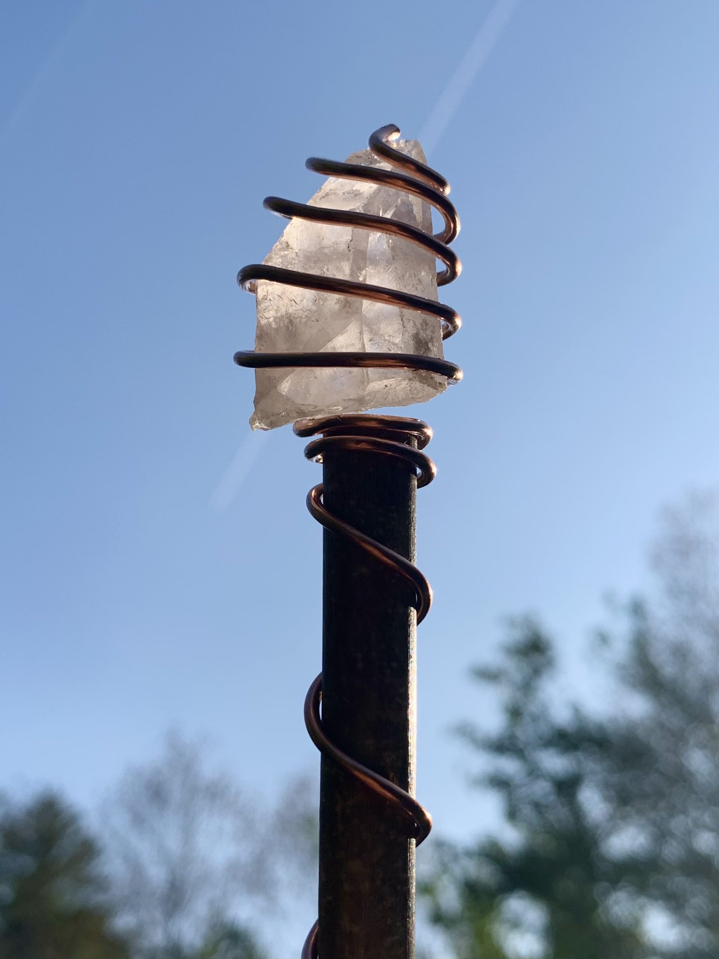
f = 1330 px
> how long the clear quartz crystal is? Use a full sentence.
Judging from the image, the clear quartz crystal is about 1.9 inches long.
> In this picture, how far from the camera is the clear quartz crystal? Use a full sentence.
The clear quartz crystal is at a depth of 8.9 inches.
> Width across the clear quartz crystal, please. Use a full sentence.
The clear quartz crystal is approximately 1.3 inches in width.
